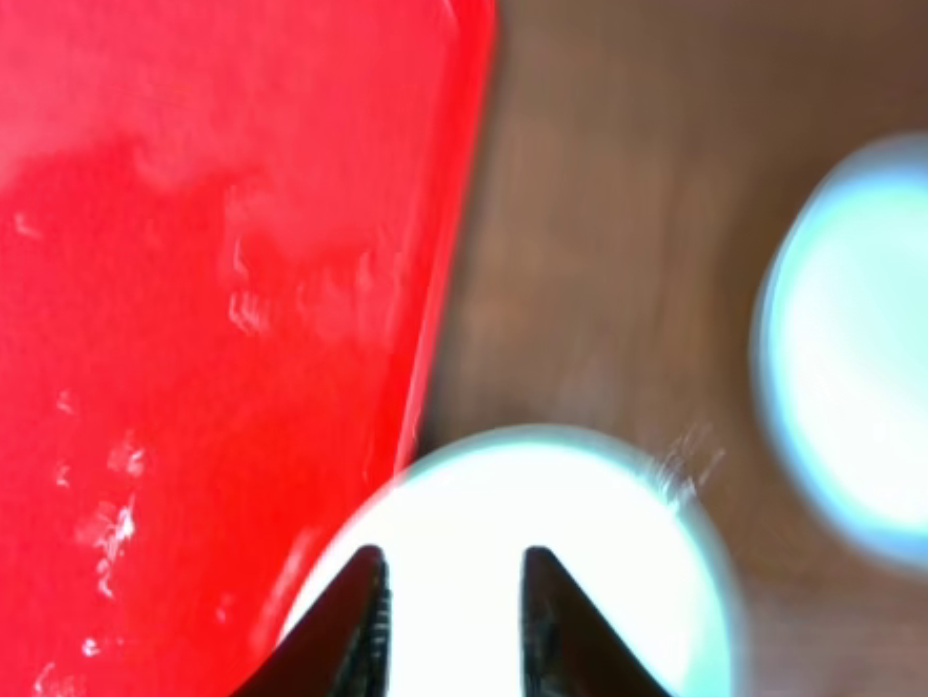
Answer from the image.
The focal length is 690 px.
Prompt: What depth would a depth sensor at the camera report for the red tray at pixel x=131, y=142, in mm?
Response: 252

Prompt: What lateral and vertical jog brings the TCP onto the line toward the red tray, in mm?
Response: left: 121 / up: 29

